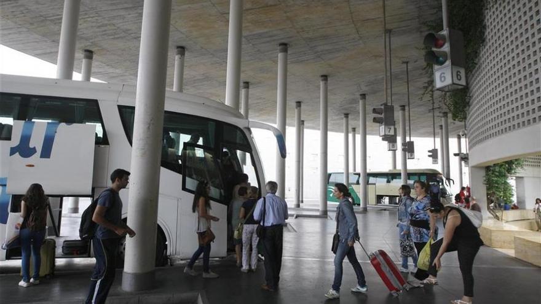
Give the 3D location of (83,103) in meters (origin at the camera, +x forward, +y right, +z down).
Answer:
(6.29, -3.31, -0.86)

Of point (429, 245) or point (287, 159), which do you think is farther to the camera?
point (287, 159)

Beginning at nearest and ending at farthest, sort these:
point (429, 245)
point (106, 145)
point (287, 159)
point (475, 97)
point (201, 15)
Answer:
point (429, 245)
point (106, 145)
point (475, 97)
point (201, 15)
point (287, 159)

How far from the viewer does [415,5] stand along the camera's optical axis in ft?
42.0

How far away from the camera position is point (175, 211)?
20.4 feet

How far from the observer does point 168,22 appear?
17.3 ft

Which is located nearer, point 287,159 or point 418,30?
point 418,30

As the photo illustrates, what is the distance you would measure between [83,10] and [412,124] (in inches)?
1136

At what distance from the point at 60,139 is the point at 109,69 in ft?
48.5

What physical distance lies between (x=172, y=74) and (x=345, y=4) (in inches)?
453

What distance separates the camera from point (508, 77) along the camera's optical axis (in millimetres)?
8289

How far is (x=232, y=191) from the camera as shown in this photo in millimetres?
6781

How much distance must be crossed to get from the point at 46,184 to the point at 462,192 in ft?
51.0

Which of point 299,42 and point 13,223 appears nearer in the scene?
point 13,223

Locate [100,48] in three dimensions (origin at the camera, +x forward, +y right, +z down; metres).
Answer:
(16.48, -7.87, -4.78)

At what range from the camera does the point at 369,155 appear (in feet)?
151

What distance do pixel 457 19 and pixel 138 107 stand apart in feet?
34.8

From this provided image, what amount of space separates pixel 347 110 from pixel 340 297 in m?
24.8

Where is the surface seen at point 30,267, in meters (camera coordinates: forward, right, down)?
(5.27, -3.55, 1.71)

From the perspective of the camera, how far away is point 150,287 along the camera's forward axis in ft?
16.2

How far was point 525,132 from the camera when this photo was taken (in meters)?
7.33

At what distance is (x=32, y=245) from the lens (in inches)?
204

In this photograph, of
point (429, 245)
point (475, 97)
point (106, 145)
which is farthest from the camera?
point (475, 97)
